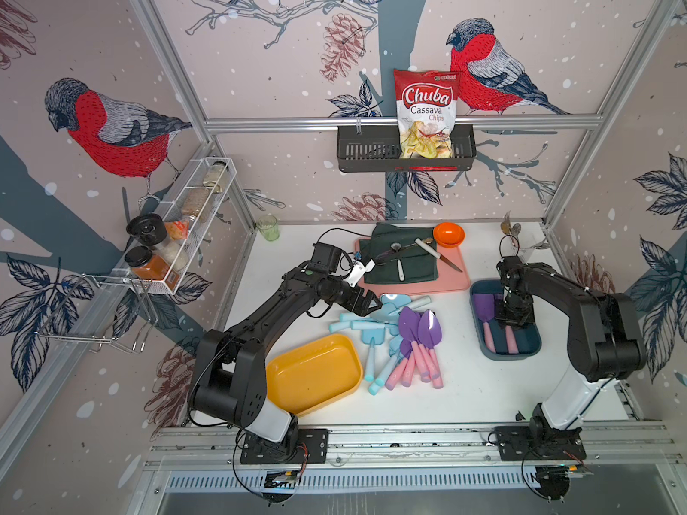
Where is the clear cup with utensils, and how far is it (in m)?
(513, 231), 1.029 m
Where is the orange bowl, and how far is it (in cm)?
(445, 234), 112.9 cm
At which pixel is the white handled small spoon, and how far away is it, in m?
(401, 276), 1.057 m
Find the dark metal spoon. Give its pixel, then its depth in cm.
(394, 246), 115.2 cm
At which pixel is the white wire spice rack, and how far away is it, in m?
(174, 228), 0.696 m
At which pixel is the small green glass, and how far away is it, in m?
(267, 224), 1.186 m
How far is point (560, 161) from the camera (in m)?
1.107
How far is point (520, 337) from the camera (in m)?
0.907
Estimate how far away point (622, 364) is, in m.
0.491
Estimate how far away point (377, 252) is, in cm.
112.3
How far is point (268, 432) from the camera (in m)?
0.587
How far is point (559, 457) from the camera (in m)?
0.726
